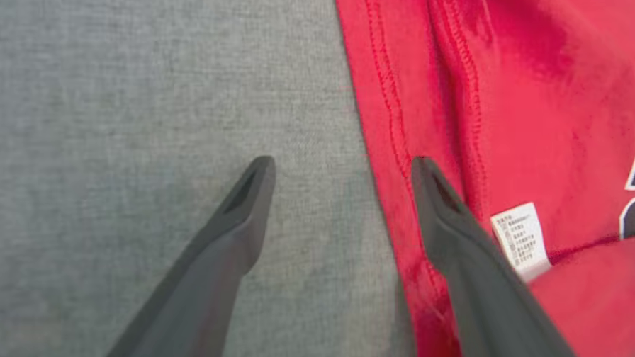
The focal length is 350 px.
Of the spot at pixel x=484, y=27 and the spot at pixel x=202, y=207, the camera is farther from the spot at pixel x=484, y=27.
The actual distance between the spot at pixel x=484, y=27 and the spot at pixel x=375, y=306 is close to 11.8 cm.
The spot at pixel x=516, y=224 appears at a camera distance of 14.3 cm.
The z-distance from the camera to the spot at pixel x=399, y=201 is 13.0 cm.
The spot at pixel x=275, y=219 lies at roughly 11.7 cm from the camera.
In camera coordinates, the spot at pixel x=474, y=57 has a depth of 13.2 cm.
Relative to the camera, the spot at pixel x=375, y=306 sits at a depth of 13.1 cm.
